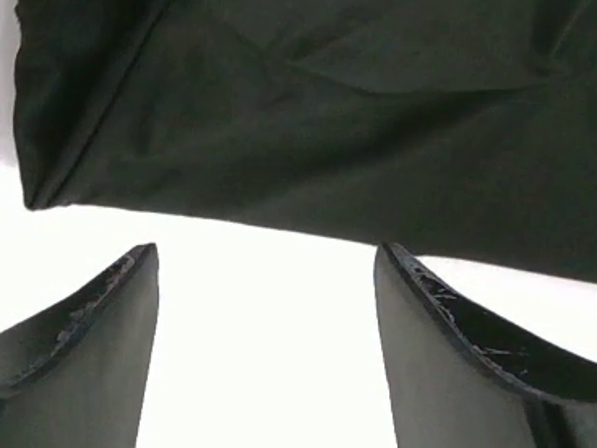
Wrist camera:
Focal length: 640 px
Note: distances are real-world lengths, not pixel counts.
- I want to know how far the spot at <20, 166> is from the spot at <414, 156>. A rough figure will do. Use a full sentence.
- The vector from the spot at <20, 166> to the spot at <414, 156> has a length of 137 millimetres.
- Along the viewing direction, how far away is the spot at <18, 117>? A rough figure will do. Use a full sentence.
- In this image, the depth of the spot at <18, 117> is roughly 165 millimetres.
- The spot at <96, 296> — depth? A rough figure will do. Use a full sentence.
- The estimated depth of the spot at <96, 296> from the camera is 108 millimetres.
- With the spot at <339, 0> as zero, what's the depth of the spot at <414, 156>? A rough figure will do. Use a full sentence.
- The spot at <414, 156> is more remote from the camera than the spot at <339, 0> by 34 millimetres.
- So how far away from us is the spot at <250, 382> in this picture? A rough figure will do. Use a full sentence.
- Along the camera's viewing axis, the spot at <250, 382> is 247 millimetres out.
- Distance from camera to the spot at <159, 109>: does it exceed 80 millimetres? Return a boolean.
- True
- How far does the camera sit from the spot at <20, 166>? A rough figure will do. Use a full sentence.
- The depth of the spot at <20, 166> is 169 millimetres.
- How far off is the spot at <18, 117> from the spot at <339, 0>? A rough figure will do. Use a full sentence.
- The straight-line distance between the spot at <339, 0> and the spot at <18, 117> is 105 millimetres.
